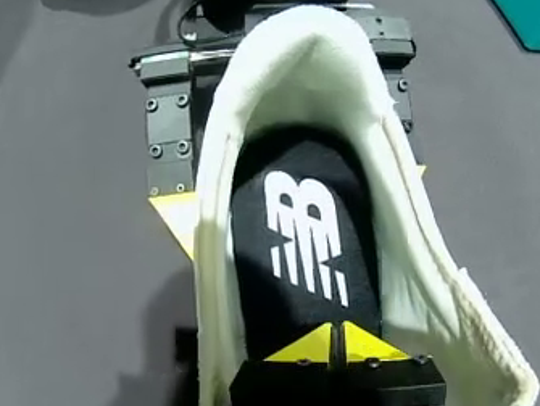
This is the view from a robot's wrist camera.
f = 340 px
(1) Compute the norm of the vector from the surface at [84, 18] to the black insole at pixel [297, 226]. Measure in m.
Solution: 0.261 m
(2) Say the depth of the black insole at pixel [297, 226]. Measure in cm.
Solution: 12.6 cm
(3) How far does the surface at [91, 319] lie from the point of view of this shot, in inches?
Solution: 6.6 in
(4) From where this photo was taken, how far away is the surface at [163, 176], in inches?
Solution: 5.3 in
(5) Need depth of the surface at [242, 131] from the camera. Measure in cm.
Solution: 10.1 cm
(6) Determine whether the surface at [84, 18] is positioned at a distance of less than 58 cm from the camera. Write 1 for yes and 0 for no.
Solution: 1
